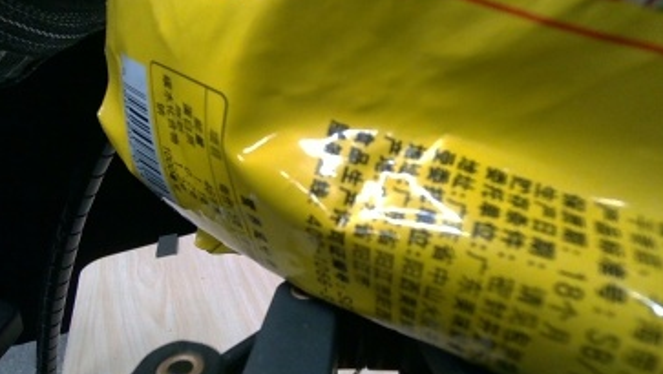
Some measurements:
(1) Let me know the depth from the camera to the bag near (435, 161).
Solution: 0.057 meters
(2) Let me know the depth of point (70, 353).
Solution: 0.282 meters
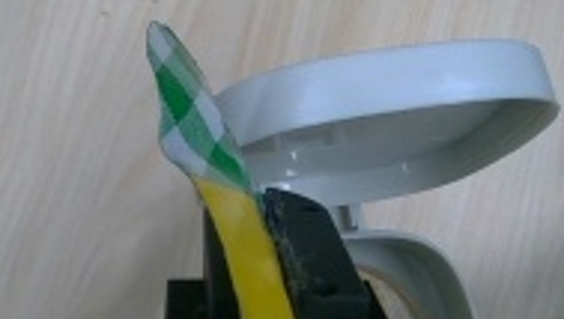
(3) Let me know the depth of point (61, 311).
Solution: 0.266 meters
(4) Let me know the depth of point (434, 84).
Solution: 0.116 meters
